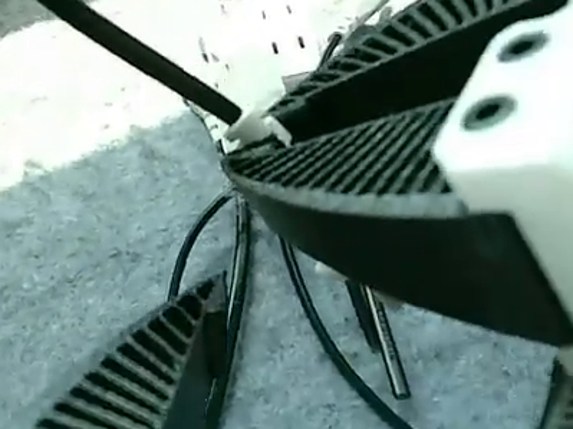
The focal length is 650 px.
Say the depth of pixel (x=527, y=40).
Around 0.076 m.
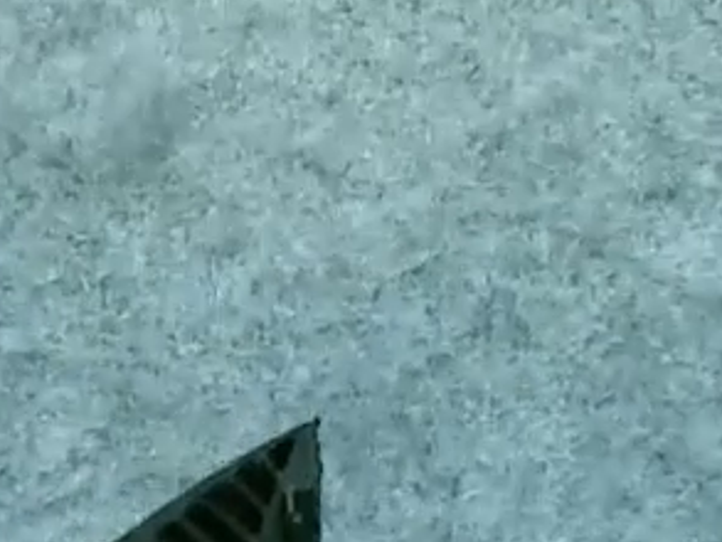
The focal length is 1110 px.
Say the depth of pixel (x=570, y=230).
Around 0.160 m.
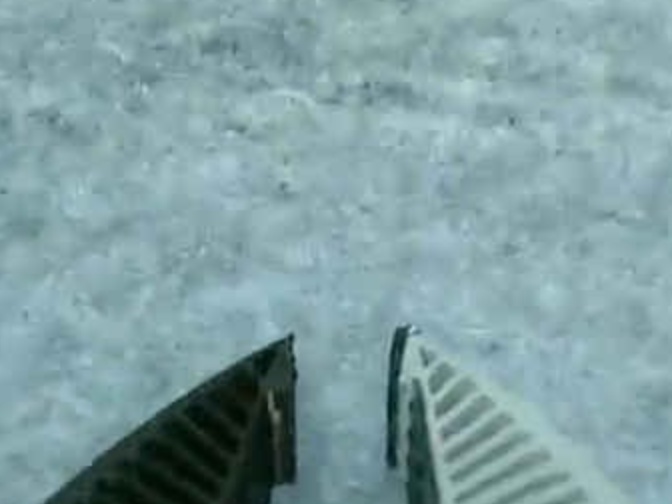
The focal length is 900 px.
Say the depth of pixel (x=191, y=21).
Around 0.124 m.
